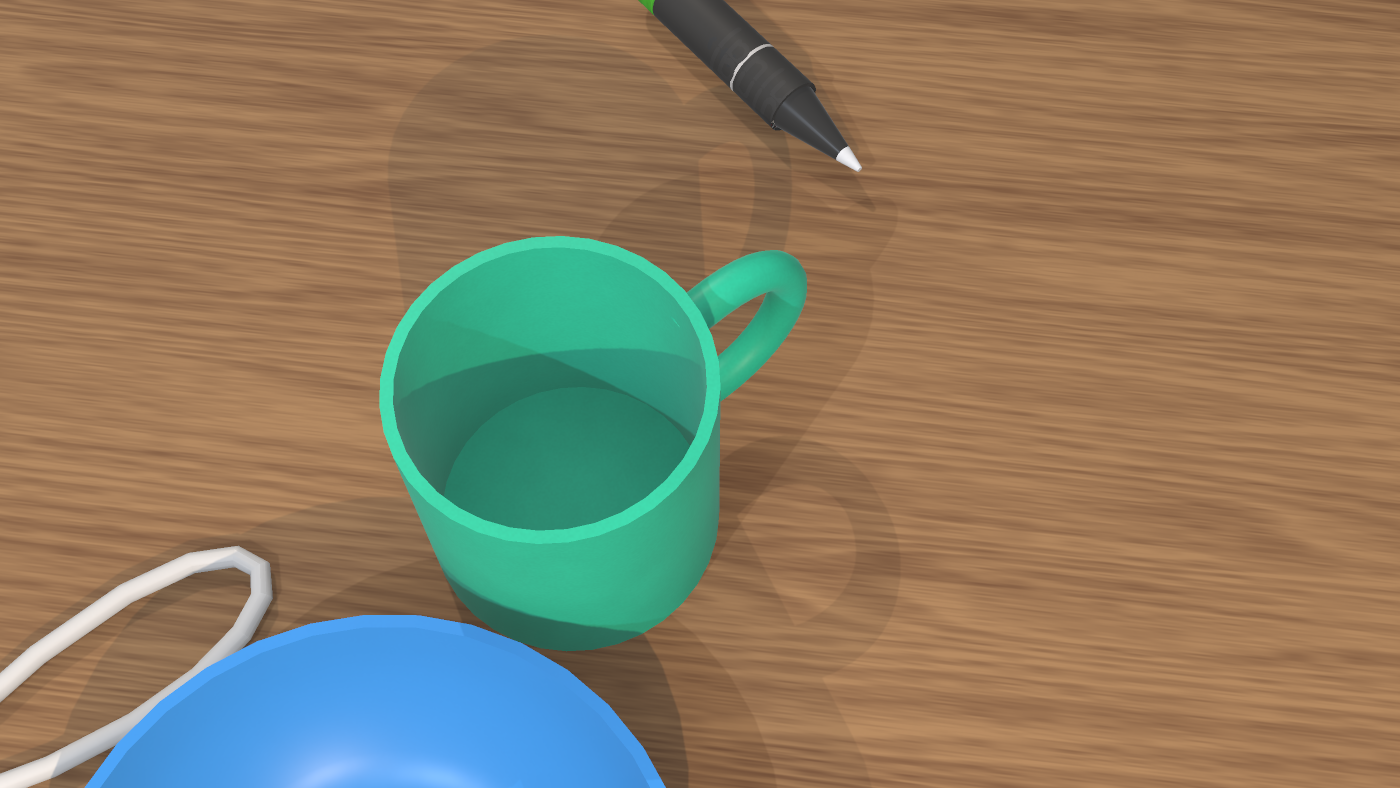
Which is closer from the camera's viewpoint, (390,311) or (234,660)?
(234,660)

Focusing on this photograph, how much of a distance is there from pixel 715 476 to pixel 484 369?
70 mm

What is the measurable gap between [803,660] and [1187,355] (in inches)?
5.38

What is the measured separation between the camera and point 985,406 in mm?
451

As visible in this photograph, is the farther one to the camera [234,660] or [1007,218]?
[1007,218]

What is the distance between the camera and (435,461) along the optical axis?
0.422 meters

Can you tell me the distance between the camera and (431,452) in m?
0.416

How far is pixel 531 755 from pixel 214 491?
0.380 ft

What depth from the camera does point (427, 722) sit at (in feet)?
1.316

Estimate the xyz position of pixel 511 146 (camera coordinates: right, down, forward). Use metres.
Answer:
(-0.055, -0.072, 0.488)

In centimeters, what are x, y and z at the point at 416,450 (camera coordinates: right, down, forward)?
(-6.7, 1.3, 39.7)

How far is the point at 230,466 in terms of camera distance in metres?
0.445

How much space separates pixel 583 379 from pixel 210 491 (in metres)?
0.102

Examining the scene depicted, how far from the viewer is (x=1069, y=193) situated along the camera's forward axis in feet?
1.574

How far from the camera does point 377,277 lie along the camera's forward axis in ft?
1.541

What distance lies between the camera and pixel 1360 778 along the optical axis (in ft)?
1.339

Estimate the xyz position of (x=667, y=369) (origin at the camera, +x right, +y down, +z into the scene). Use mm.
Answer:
(-8, -6, 417)

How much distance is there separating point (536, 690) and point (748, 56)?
19.6 centimetres

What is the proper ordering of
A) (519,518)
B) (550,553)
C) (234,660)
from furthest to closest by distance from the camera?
(519,518), (234,660), (550,553)

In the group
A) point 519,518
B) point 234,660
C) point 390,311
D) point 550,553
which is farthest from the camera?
point 390,311

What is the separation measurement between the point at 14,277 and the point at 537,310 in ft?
0.540

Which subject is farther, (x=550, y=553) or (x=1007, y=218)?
(x=1007, y=218)

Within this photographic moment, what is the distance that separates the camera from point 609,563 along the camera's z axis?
1.216 feet
